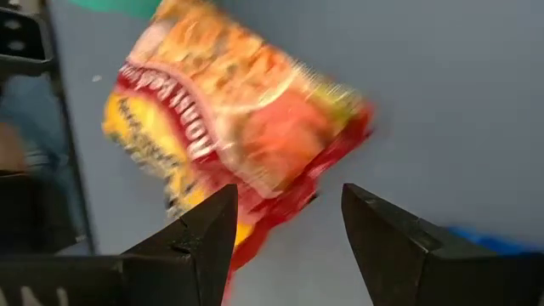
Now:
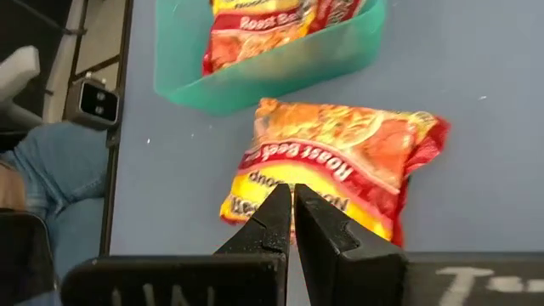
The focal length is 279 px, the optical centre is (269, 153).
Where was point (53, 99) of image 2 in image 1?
hidden
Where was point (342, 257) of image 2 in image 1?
on the gripper
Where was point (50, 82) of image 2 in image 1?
hidden
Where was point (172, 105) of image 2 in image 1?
[113, 21]
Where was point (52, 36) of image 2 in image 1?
out of view
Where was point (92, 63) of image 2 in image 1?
out of view
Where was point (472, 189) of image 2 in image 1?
out of view
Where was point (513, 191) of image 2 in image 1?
out of view
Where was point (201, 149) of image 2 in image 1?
hidden
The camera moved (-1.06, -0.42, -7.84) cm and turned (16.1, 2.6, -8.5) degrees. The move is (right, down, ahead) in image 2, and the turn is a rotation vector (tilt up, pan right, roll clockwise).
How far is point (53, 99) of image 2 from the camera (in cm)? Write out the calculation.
In image 1: hidden, so can't triangulate
Estimated depth ≈ 219.8 cm
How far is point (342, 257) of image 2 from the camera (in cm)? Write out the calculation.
In image 1: it moves with the camera, so can't triangulate
Estimated depth ≈ 5.7 cm
